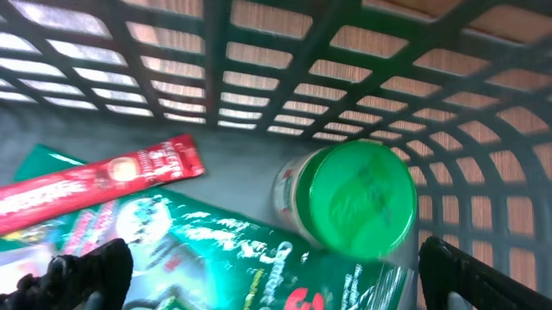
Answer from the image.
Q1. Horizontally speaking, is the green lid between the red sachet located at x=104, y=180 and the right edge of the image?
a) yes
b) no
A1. a) yes

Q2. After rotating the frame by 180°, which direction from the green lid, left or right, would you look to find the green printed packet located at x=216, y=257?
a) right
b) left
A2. a) right

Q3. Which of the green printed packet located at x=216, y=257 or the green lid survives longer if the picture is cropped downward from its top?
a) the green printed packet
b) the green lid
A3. a) the green printed packet

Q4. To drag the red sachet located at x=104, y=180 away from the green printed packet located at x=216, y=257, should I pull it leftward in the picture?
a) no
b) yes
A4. b) yes

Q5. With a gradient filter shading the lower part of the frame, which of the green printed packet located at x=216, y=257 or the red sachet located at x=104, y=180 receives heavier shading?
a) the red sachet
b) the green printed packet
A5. b) the green printed packet

